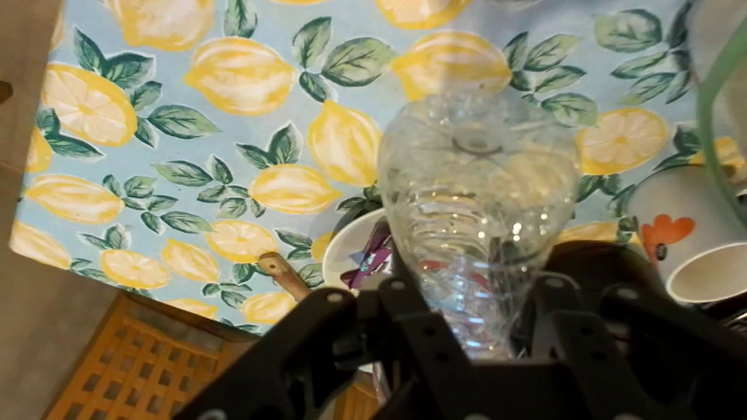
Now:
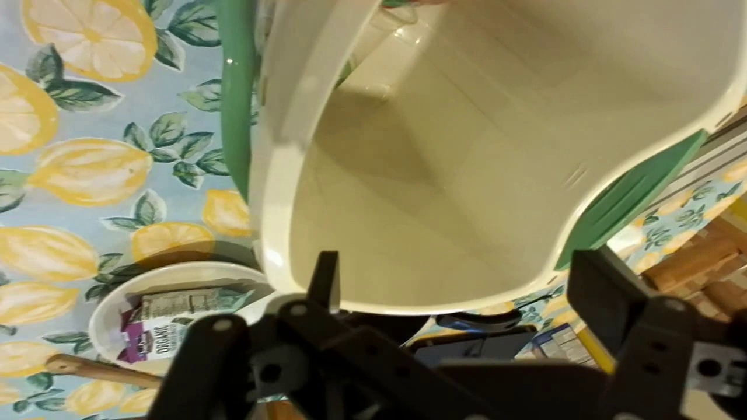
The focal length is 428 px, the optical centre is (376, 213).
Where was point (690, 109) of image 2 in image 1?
out of view
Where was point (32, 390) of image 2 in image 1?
[229, 278]
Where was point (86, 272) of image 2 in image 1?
[362, 179]
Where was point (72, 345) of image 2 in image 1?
[292, 249]
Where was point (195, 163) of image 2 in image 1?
[541, 101]
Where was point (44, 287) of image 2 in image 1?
[317, 180]
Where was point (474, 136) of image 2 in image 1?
out of view
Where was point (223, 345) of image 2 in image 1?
on the gripper
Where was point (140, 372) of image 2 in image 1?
hidden
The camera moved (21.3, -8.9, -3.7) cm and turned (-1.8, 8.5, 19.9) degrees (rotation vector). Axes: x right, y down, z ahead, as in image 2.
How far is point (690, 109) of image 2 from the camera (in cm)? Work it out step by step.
Same point in image 1: out of view, so can't triangulate
Depth by eye: about 21.7 cm
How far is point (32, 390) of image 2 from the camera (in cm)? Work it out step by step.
Same point in image 1: (229, 278)
Lens distortion: small
With the camera's turn undone = (229, 278) rotated by (1.8, -8.5, -19.9) degrees = (187, 328)
Disparity in x = 187 - 32 = 155 px
Pixels from centre = 187 - 376 = -189 px
Depth = (focal length * move right - pixels from centre * move ahead) / disparity = (428 * 21.3 - (-189) * (-3.7)) / 155 = (9116.4 - 699.3) / 155 = 8417.1 / 155 = 54.3 cm
